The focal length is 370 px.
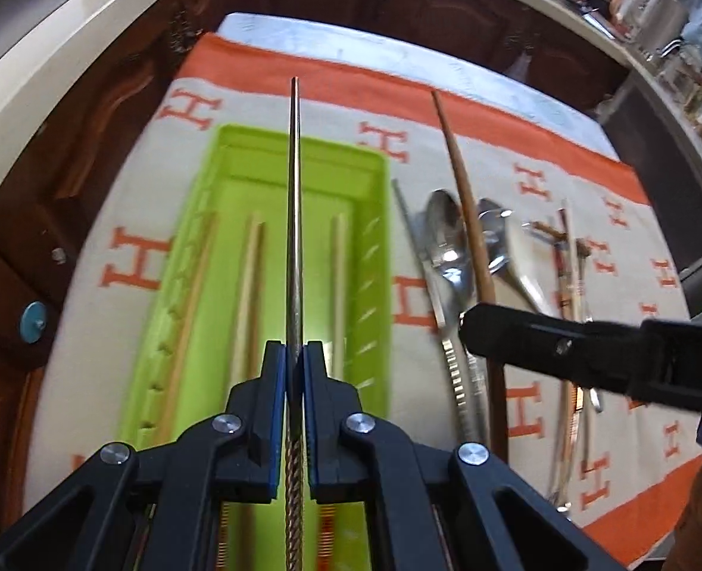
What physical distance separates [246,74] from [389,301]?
0.272m

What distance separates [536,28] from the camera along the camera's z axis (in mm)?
690

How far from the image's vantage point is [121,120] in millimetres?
316

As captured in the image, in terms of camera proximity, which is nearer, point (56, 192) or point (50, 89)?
point (50, 89)

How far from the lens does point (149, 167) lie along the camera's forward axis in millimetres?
228

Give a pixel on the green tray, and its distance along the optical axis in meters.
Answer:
(364,161), 0.241 meters

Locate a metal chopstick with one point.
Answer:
(293, 235)

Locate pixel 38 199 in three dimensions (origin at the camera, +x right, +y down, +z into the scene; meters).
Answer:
(-0.243, -0.063, 0.204)

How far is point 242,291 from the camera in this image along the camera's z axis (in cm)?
21.3

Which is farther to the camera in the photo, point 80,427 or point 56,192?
point 56,192

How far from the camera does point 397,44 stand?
428 mm

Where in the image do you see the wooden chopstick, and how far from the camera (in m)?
(474, 231), 0.138 m

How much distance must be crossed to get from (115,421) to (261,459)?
146 mm

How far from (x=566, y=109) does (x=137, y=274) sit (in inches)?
26.46

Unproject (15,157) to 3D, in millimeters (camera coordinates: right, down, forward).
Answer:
(-207, -76, 145)

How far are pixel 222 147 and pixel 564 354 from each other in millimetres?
228

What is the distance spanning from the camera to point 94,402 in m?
0.161

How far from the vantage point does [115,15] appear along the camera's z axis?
19.8 centimetres

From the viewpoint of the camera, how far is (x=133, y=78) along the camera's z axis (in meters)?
0.312

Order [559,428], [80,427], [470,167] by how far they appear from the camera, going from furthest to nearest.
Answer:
[470,167], [559,428], [80,427]
